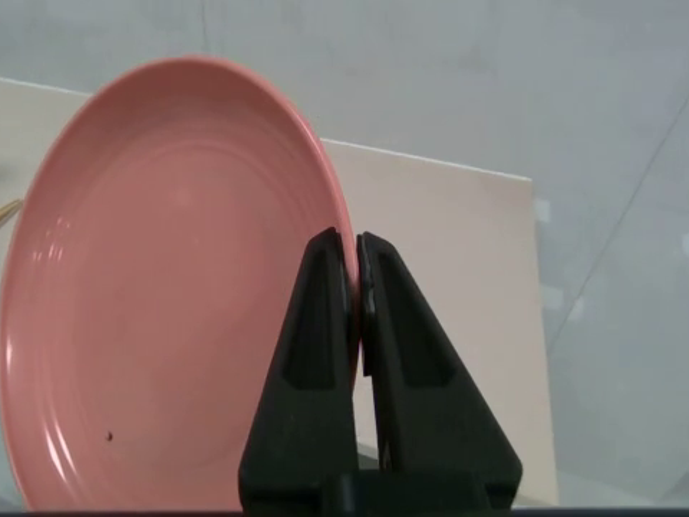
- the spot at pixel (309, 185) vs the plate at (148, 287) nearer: The spot at pixel (309, 185).
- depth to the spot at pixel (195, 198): 17 cm.
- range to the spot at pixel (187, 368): 16 cm.
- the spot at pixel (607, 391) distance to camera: 111 cm.
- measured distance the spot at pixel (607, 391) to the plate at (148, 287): 120 cm.
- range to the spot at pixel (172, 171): 17 cm.
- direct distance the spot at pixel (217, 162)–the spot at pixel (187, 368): 7 cm.
